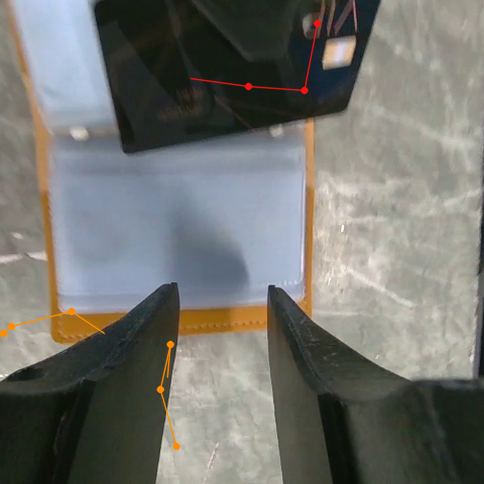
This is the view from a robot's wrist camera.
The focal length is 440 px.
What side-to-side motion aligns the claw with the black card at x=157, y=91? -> It's 0.020 metres left.
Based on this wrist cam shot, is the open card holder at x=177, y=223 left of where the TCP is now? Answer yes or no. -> Yes
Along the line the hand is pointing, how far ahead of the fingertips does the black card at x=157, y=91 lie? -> I'd say 0.041 metres.
